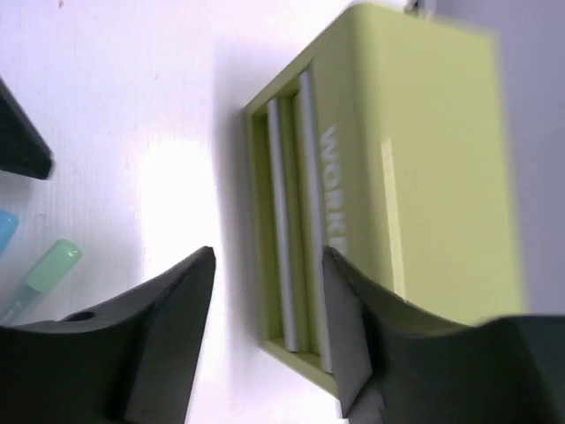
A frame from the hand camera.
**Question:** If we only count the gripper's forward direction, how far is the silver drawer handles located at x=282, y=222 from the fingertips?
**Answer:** Around 4.8in forward.

